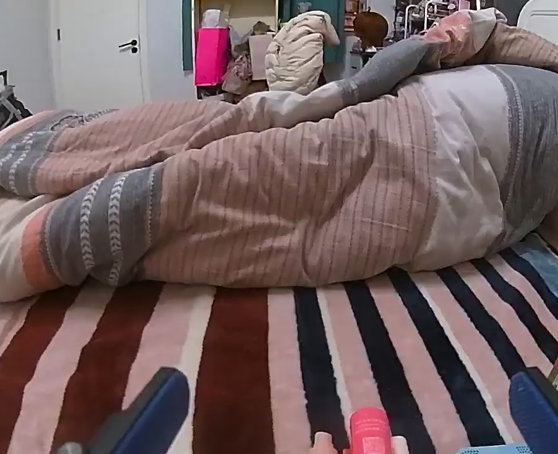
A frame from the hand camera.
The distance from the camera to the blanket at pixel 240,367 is 0.375 m.
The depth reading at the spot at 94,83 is 2.814 m.
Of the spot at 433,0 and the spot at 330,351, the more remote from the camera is the spot at 433,0.
